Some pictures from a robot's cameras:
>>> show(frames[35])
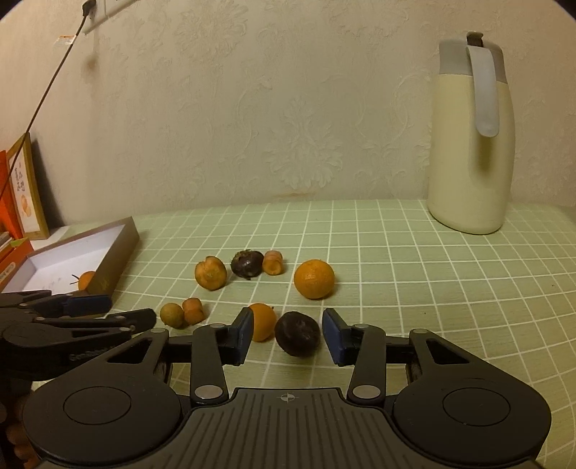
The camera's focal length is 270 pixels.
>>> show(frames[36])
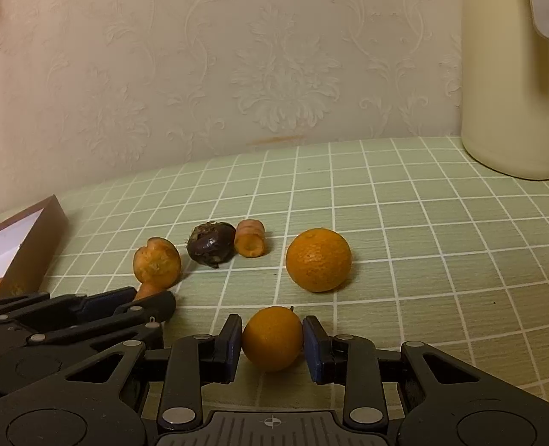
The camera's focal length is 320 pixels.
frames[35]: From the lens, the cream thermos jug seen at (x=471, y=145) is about 10.0 inches away.
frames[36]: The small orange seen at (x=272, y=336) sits 4.9 inches from the camera.
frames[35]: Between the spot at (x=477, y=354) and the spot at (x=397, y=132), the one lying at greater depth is the spot at (x=397, y=132).
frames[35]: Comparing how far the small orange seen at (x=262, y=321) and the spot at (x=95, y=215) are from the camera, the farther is the spot at (x=95, y=215).
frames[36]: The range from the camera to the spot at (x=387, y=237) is 8.7 inches.
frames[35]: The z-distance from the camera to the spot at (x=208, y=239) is 15.7 inches.
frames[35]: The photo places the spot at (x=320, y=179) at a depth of 18.1 inches.
